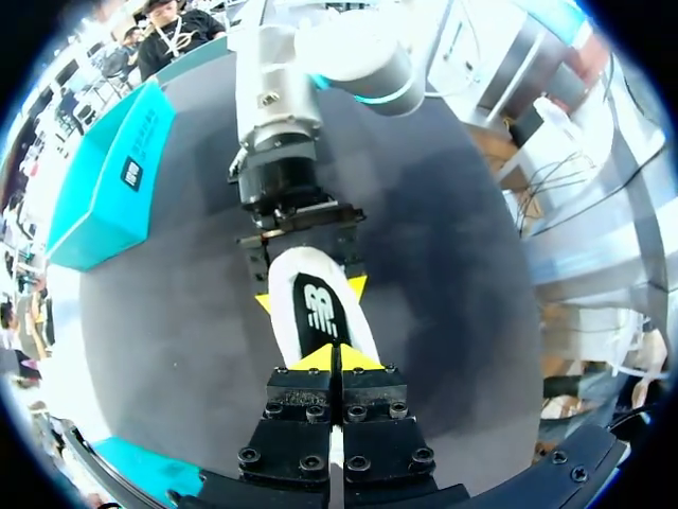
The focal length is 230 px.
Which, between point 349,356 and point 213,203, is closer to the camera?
point 349,356

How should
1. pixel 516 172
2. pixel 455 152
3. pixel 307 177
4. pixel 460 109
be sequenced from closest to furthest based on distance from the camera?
pixel 307 177, pixel 455 152, pixel 516 172, pixel 460 109

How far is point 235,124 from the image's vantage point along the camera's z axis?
34.5cm

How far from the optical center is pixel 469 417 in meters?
0.23

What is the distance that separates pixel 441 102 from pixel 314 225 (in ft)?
1.44

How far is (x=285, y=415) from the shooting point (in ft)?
0.21

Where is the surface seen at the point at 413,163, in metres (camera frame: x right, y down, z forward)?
(0.123, -0.155, 0.325)

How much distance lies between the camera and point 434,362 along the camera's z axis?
25.8cm

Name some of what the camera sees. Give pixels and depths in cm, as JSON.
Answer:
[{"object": "insole", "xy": [319, 319], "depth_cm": 23.6}]

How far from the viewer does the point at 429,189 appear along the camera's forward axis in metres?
0.32

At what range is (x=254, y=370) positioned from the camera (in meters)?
0.25

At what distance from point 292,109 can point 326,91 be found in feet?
0.91

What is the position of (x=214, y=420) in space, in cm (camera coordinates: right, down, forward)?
(-18.1, 23.6, 22.9)

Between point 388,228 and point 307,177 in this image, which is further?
point 388,228

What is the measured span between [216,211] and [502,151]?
1.91 meters

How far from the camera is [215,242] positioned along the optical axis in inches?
11.42

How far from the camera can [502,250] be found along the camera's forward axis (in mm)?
294

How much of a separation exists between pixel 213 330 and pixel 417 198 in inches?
13.66
